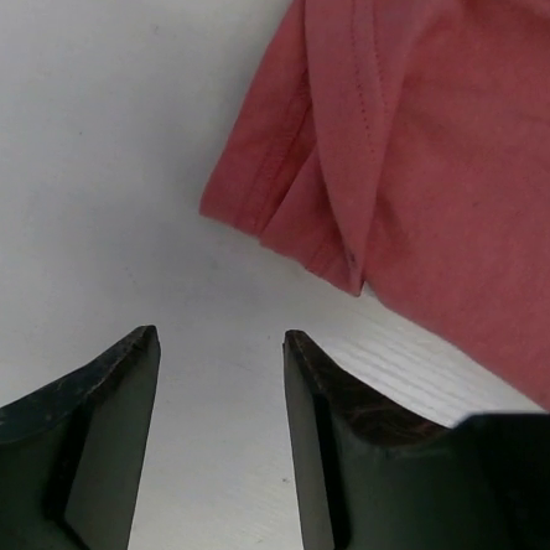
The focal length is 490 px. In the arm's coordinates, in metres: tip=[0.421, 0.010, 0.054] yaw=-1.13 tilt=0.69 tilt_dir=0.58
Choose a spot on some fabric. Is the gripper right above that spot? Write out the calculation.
Fabric: pixel (434, 148)
Going straight down, the gripper lands at: (233, 310)
Gap right in the image ≈ 0.064 m
Gap up in the image ≈ 0.057 m
Image right, in the arm's axes = (cos(yaw), sin(yaw)) = (cos(-1.13), sin(-1.13)) = (0.427, -0.904)
Image up, in the arm's axes = (-sin(yaw), cos(yaw)) = (0.904, 0.427)
Move = gap right * image right + gap up * image up = 0.064 * (0.427, -0.904) + 0.057 * (0.904, 0.427) = (0.079, -0.034) m
Target = tip + move = (0.421, 0.010) + (0.079, -0.034) = (0.500, -0.024) m
Distance to move = sqrt(0.079^2 + (-0.034)^2) = 0.086 m
Lined up (within 0.02 m)? 0.086 >= 0.02, so no
